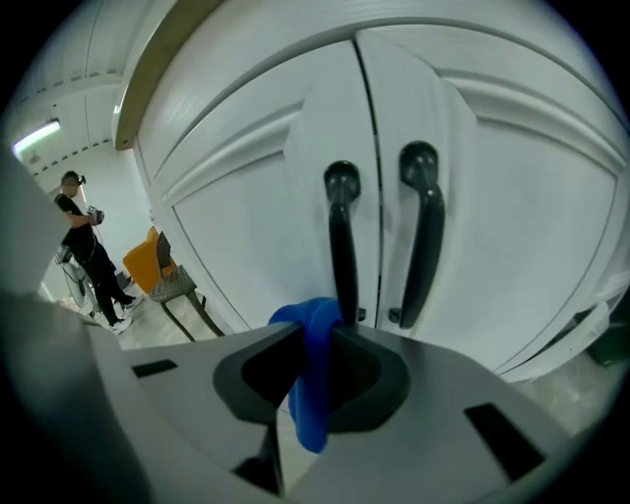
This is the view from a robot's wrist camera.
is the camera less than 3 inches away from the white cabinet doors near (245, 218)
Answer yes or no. No
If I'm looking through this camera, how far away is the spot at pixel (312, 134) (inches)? About 2.6 inches from the camera.
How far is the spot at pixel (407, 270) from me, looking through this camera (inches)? It's roughly 3.4 inches from the lens.
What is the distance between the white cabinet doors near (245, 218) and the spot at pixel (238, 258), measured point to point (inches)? 2.3 inches or so.
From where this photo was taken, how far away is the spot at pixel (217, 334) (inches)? Depth: 16.4 inches.
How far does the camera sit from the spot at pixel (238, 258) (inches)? Its depth is about 6.0 inches.
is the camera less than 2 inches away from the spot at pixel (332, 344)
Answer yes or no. No
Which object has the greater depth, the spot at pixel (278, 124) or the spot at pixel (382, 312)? The spot at pixel (382, 312) is deeper.
